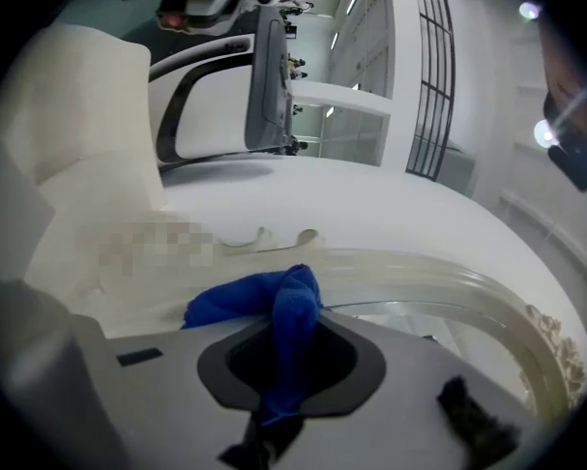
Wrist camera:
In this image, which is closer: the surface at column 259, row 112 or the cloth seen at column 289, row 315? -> It looks like the cloth seen at column 289, row 315 is nearer.
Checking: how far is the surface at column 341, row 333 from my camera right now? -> Around 67 mm.
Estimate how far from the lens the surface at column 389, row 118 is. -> It's 1518 mm away.
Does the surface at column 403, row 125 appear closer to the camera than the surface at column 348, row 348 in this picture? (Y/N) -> N
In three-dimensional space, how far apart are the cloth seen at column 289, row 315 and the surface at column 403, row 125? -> approx 2709 mm
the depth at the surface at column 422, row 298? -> That's 119 mm.
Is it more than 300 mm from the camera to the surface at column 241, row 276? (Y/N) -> N
